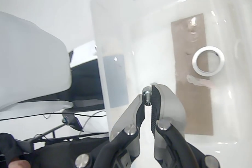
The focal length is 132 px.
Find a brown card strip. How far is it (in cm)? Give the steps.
Location: (194, 109)
Endpoints: (186, 18), (196, 134)
Size in the image = sqrt((196 - 186)**2 + (134 - 18)**2) = 116 px
Real size ~ 21.4 cm
Depth = focal length * real size / size in the image = 132 * 21.4 / 116 = 24.4 cm
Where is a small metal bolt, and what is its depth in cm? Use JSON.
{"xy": [147, 98], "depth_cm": 12.3}
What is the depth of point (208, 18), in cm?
22.4
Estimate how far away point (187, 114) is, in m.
0.244
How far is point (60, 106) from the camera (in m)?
0.405
